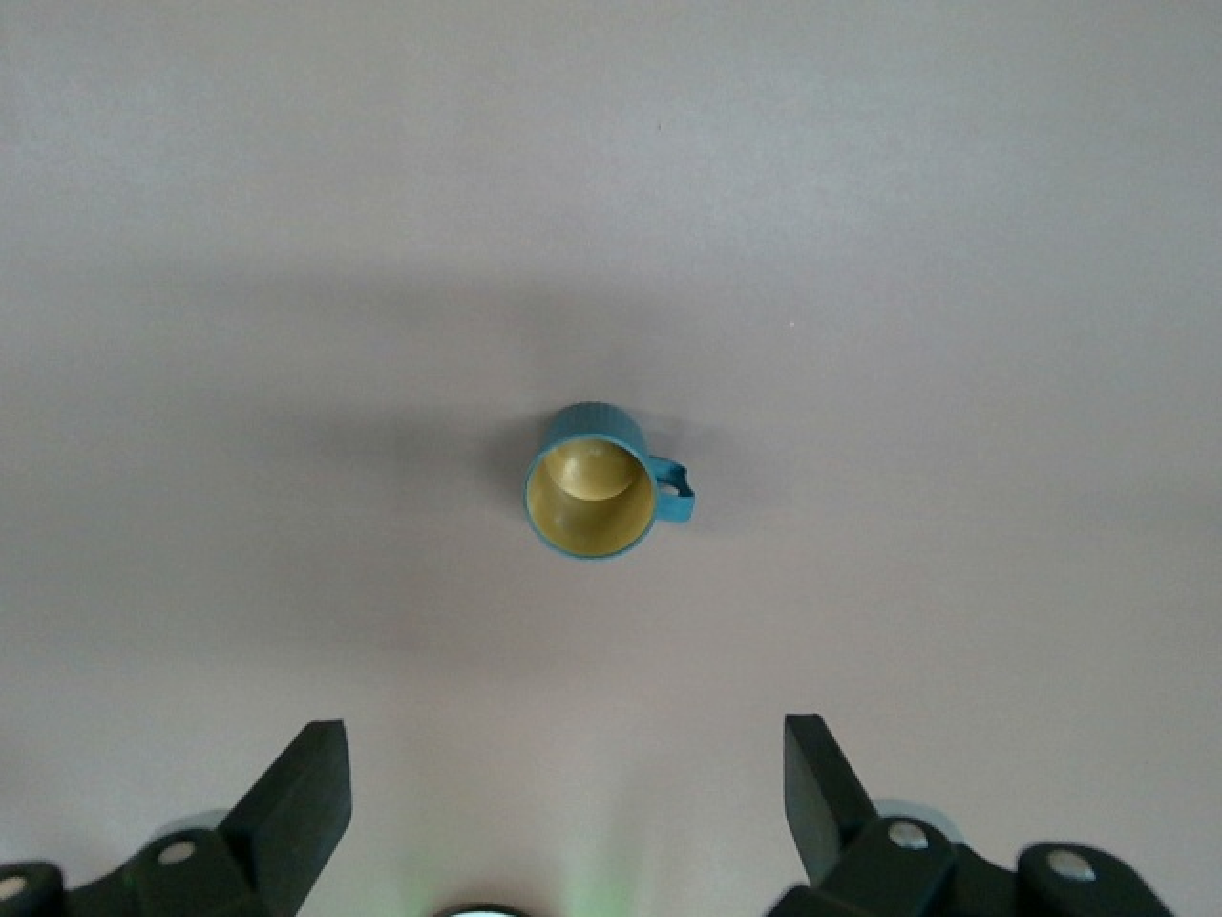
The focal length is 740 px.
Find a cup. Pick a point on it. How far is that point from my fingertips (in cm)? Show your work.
Where the fingertips would meet: at (567, 730), depth ≈ 16.4 cm
Cup: at (596, 491), depth ≈ 53.8 cm
Forward = object depth − fingertip depth = 53.8 − 16.4 = 37.4 cm
Right of the fingertips ≈ -0.3 cm
Down from the fingertips ≈ -3.8 cm
Straight-line distance = √(forward² + right² + down²) = √(37.4² + (-0.3)² + (-3.8)²) = 37.6 cm
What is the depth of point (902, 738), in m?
0.605
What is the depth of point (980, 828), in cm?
63.2
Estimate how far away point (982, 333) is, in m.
0.504
